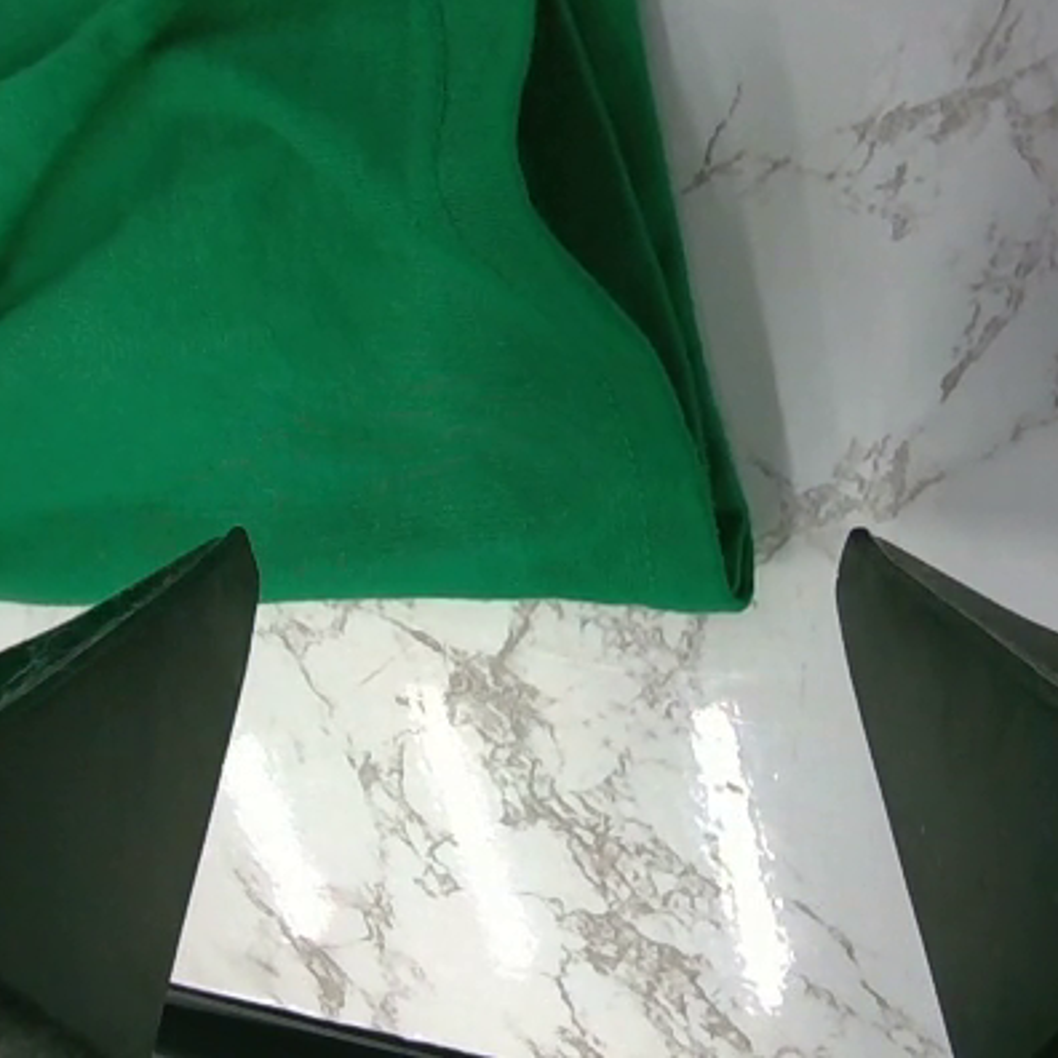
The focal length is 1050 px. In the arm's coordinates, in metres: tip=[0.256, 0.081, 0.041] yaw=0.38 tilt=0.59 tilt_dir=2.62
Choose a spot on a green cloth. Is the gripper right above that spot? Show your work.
Green cloth: pixel (191, 177)
Spot straight below the gripper: (604, 488)
Gap right in the image ≈ -0.072 m
Gap up in the image ≈ 0.047 m
Image right, in the arm's axes = (cos(yaw), sin(yaw)) = (cos(0.38), sin(0.38)) = (0.929, 0.371)
Image up, in the arm's axes = (-sin(yaw), cos(yaw)) = (-0.371, 0.929)
Move = gap right × image right + gap up × image up = -0.072 × (0.929, 0.371) + 0.047 × (-0.371, 0.929) = (-0.084, 0.017) m
Goal = tip + move = (0.256, 0.081) + (-0.084, 0.017) = (0.172, 0.098) m
Distance to move = √((-0.084)² + 0.017²) = 0.086 m
Lined up (within 0.02 m)? 0.086 ≥ 0.02, so no
